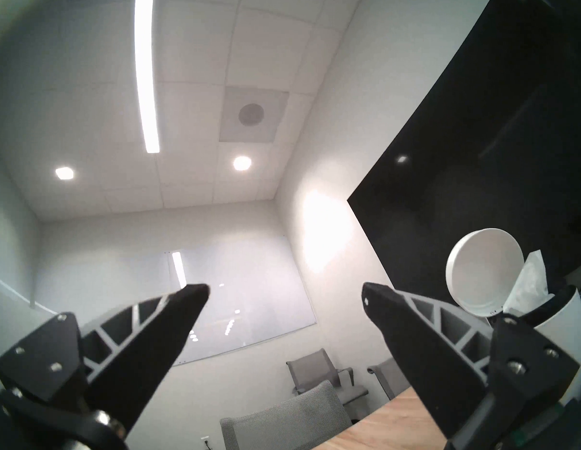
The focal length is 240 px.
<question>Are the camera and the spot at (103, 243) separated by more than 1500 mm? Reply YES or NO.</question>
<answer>YES</answer>
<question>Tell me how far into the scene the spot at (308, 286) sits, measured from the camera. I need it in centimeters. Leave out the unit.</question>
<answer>276.2</answer>
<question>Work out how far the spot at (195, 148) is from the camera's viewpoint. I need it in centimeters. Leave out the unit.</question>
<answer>226.2</answer>
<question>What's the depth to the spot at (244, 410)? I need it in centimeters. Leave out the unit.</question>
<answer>196.6</answer>
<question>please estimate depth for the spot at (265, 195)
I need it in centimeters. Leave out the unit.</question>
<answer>329.8</answer>
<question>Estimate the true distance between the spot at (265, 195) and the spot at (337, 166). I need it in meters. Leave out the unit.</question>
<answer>1.473</answer>
